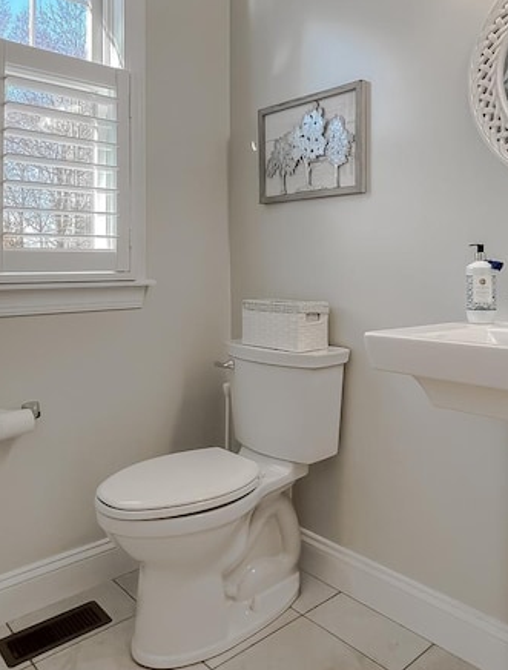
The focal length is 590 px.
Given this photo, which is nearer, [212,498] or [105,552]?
[212,498]

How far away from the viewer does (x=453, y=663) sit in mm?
1649

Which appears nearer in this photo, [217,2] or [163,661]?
[163,661]

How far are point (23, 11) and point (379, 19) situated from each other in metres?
1.12

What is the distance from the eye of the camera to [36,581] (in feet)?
6.28

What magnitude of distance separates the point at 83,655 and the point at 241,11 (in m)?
2.14

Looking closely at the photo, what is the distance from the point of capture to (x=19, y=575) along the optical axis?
189 cm

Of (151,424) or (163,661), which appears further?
(151,424)

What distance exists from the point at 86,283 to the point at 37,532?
76cm

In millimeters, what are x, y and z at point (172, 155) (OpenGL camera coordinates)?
(-293, 658, -2064)

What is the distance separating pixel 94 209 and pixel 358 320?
3.02 feet

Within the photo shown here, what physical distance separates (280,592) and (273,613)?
6 centimetres

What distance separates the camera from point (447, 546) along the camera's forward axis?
1683 mm

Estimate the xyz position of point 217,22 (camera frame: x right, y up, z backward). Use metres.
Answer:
(-0.14, 1.22, -2.13)

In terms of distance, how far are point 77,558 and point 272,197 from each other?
1.33 m

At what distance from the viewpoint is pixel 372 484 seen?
1865mm

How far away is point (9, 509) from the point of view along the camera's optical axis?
6.09 feet

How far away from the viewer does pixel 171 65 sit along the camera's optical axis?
2.02 m

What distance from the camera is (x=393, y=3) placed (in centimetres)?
158

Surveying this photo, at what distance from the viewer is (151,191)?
2.02 meters

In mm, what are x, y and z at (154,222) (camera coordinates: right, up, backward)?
(-349, 410, -2045)
